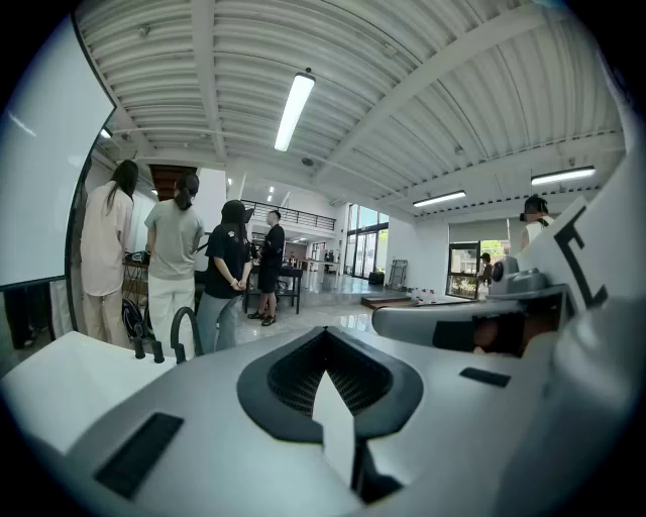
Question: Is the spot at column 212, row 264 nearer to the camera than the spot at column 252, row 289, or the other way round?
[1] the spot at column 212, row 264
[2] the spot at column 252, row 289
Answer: 1

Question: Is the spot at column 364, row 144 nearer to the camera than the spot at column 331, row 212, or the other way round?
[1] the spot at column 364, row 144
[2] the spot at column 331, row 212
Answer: 1

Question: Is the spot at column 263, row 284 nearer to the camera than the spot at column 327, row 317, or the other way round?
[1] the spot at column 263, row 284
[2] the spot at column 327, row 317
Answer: 1

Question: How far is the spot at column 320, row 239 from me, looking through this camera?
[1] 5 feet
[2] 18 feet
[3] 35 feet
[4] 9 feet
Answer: 2

